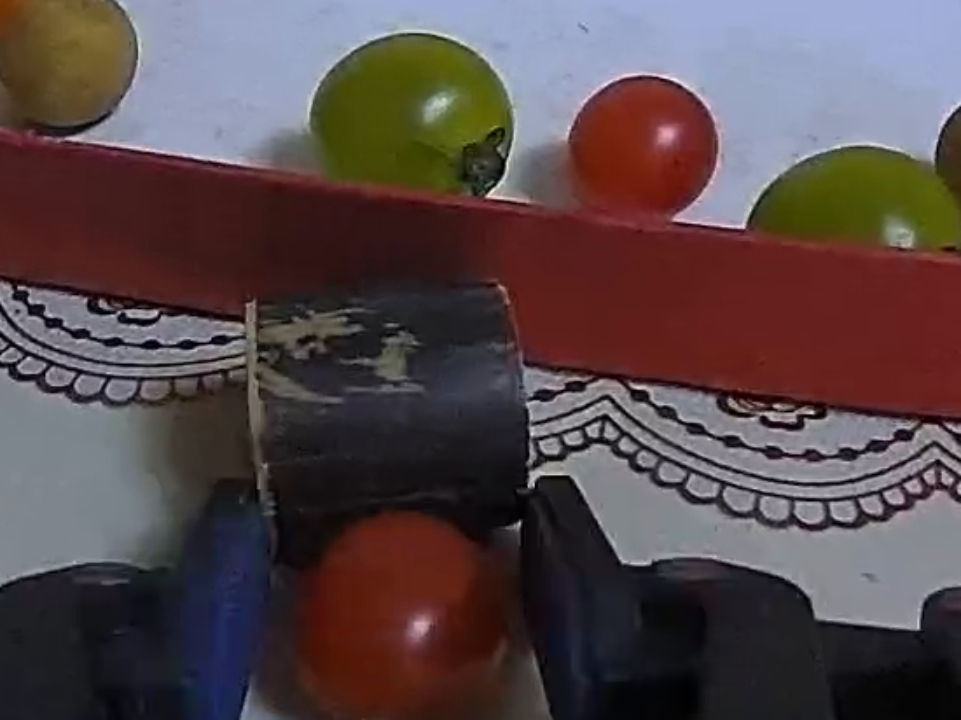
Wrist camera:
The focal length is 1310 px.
<question>If the goal is to get the red cherry tomato located at [645, 135] farther from the photo's vertical midline, should I tap its left or right side? Return JSON.</question>
<answer>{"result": "left"}</answer>
<question>Which side of the dark cut cylinder located at [383, 395], left or right, should a spoon go if it must sit between the dark cut cylinder located at [383, 395] and the red cherry tomato located at [645, 135] in the picture? Return JSON.</question>
<answer>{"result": "right"}</answer>
